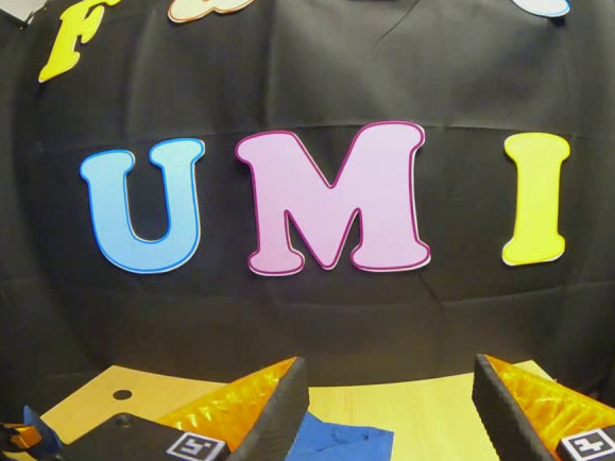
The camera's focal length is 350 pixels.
Prompt: Can you tell me whether the surface at (228, 338) or the spot at (442, 454) is closer to the camera? Reply in plain English.
Response: That would be the spot at (442, 454).

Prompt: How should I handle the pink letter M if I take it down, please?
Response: Gently, by its edges, to avoid bending it.

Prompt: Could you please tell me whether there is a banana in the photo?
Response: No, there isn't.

Prompt: Please report the distance between the lens and the surface at (528, 255). [inches] Roughly is fine. Reply in plain English.
Response: I'd say 23in.

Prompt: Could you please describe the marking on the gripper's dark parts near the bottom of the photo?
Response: Each one has a square black-and-white marker, like a printed tag.

